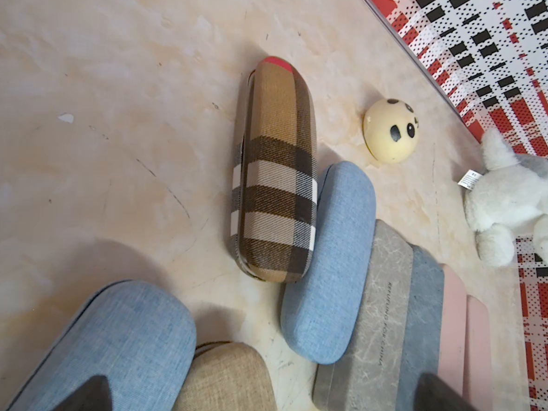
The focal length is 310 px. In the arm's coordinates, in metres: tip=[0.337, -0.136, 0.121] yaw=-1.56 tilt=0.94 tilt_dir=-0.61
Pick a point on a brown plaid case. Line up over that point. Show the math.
Brown plaid case: at (274, 170)
Spot straight below the gripper: (164, 357)
Gap right in the picture ~ 0.064 m
Gap up in the picture ~ 0.102 m
Picture right, in the arm's axes = (cos(yaw), sin(yaw)) = (cos(-1.56), sin(-1.56)) = (0.011, -1.000)
Picture up, in the arm's axes = (-sin(yaw), cos(yaw)) = (1.000, 0.011)
Move = gap right * picture right + gap up * picture up = 0.064 * (0.011, -1.000) + 0.102 * (1.000, 0.011) = (0.103, -0.063) m
New position = tip + move = (0.337, -0.136) + (0.103, -0.063) = (0.440, -0.199) m
Distance to move = sqrt(0.103**2 + (-0.063)**2) = 0.121 m
Lined up already (within 0.02 m)? 0.121 >= 0.02, so no
